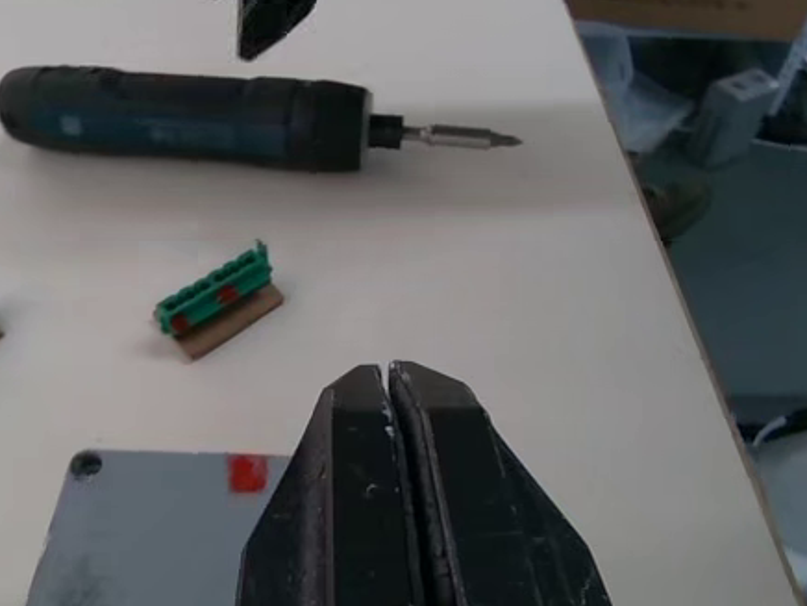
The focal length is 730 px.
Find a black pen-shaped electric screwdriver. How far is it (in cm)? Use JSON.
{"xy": [293, 125], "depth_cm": 30.3}
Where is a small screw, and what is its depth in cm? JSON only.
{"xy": [87, 464], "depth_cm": 17.3}
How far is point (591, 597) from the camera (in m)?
0.060
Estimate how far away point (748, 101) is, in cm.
120.3
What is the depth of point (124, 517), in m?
0.161
